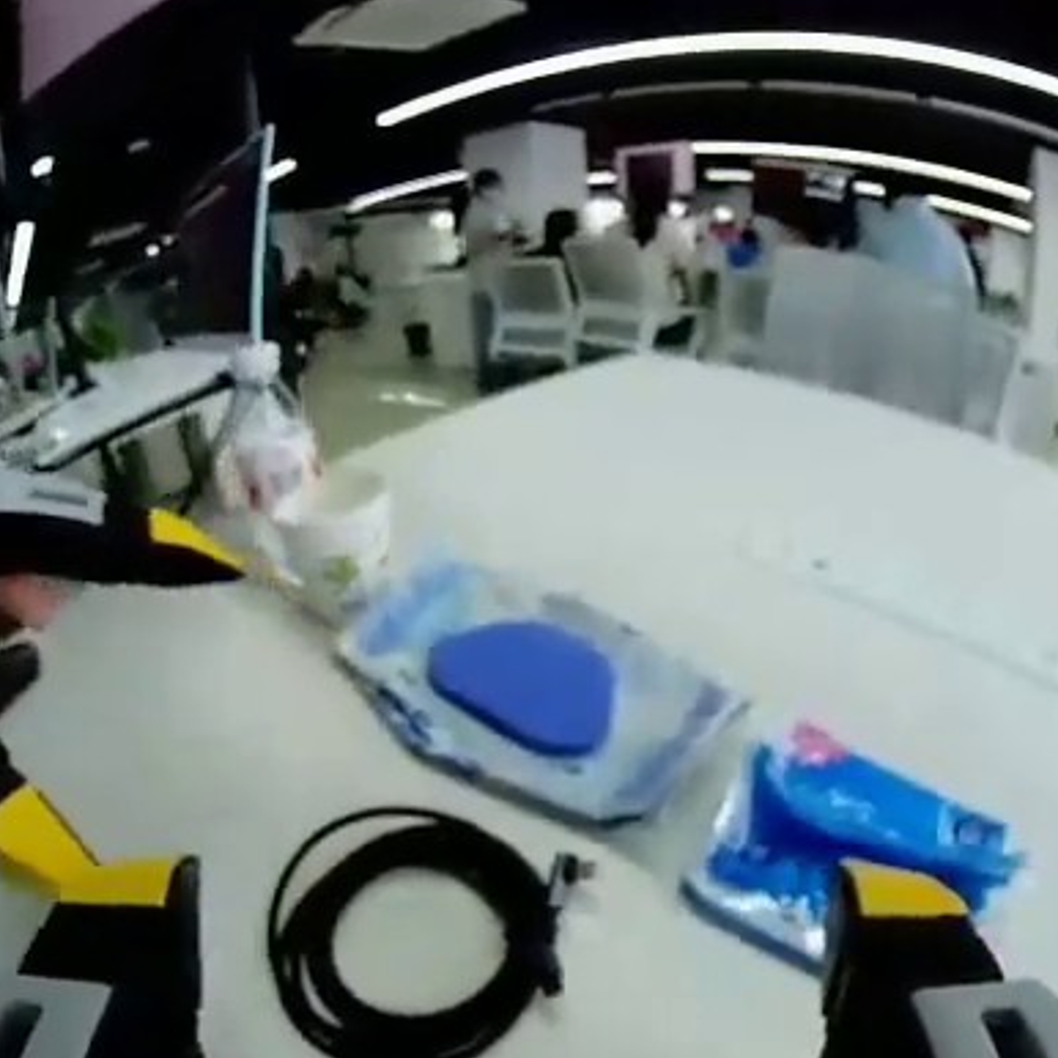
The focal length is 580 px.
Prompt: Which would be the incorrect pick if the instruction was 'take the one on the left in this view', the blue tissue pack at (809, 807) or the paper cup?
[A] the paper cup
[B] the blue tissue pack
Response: B

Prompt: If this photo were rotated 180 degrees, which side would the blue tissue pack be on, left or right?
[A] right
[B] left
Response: B

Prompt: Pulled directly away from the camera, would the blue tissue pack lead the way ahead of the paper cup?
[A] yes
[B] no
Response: B

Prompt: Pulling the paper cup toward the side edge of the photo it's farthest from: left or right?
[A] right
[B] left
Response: A

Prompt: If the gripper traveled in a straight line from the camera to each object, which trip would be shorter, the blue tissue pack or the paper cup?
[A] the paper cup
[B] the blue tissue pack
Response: B

